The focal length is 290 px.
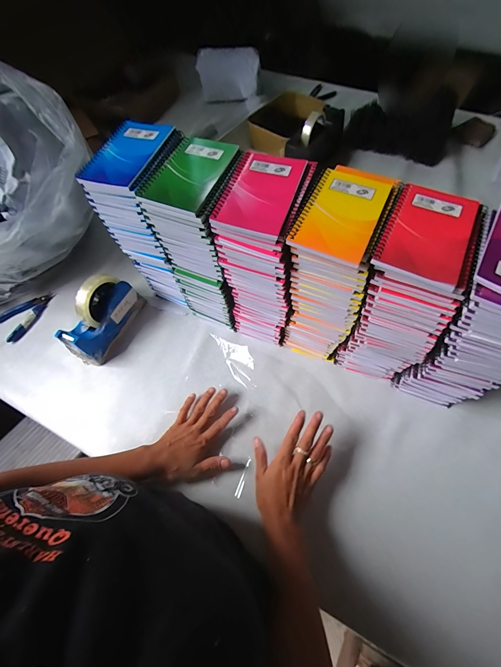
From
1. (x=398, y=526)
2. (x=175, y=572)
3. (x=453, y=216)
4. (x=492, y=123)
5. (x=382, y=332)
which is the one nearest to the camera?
(x=175, y=572)

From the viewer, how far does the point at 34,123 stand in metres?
0.492

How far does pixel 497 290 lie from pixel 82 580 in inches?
15.99

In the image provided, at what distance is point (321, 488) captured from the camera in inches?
17.40

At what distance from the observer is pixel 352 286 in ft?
1.119

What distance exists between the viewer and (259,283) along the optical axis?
0.397 meters

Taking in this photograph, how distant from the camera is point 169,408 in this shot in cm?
51.6

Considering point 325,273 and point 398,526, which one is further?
point 398,526

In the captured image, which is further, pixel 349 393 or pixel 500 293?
pixel 349 393

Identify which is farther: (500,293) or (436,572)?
(436,572)

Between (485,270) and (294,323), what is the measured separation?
25.1 centimetres

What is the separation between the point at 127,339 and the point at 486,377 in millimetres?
596

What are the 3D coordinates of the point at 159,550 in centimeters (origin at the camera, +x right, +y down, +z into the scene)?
(-7.3, 17.6, 23.2)

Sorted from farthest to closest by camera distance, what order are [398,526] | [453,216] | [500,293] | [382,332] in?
[398,526] → [382,332] → [453,216] → [500,293]

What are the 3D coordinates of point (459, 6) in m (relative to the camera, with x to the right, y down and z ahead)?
(1.032, -1.618, 1.414)

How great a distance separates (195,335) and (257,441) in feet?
0.789

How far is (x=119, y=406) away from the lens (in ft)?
1.711

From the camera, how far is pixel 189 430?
0.470 meters

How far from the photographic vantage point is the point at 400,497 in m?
0.440

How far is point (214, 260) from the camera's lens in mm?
398

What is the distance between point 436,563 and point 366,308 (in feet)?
1.246

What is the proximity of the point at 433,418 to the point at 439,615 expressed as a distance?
0.261 metres

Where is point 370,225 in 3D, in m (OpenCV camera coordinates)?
(0.130, -0.118, 0.311)
